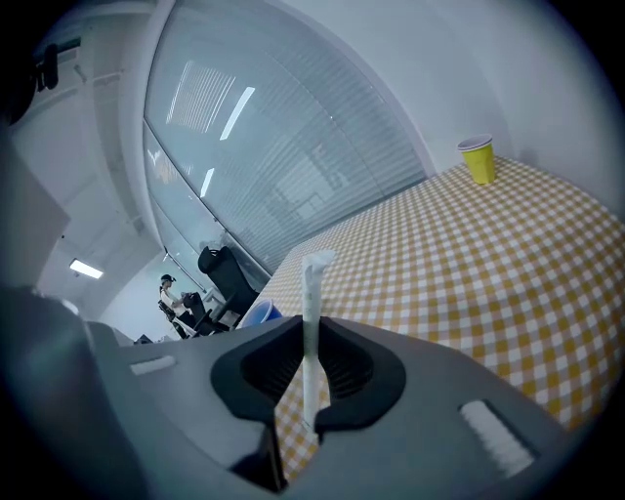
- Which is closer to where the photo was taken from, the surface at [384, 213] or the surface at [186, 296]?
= surface at [384, 213]
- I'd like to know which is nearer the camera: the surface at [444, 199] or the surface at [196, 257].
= surface at [444, 199]
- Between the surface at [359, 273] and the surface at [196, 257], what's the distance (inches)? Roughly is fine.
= 89
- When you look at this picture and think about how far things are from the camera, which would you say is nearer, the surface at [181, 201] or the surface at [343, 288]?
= surface at [343, 288]
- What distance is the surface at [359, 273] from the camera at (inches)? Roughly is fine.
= 10
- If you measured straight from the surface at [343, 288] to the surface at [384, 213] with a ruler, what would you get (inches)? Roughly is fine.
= 9
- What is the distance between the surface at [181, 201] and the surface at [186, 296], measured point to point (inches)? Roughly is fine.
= 53
